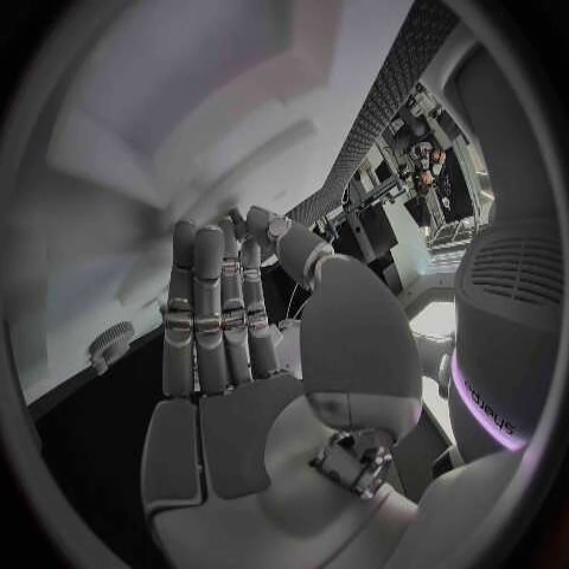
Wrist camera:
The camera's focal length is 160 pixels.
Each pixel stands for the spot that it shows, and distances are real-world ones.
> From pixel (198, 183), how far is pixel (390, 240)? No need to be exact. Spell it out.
One thousand four hundred twenty-two millimetres
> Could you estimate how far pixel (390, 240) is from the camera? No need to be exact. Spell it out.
One thousand one hundred two millimetres
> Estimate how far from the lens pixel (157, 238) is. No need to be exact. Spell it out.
Seventy-seven millimetres
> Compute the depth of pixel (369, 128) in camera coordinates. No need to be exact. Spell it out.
One hundred thirty-three millimetres
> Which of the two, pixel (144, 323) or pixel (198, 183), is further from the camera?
Pixel (144, 323)
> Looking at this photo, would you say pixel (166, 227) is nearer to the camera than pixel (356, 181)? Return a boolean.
True
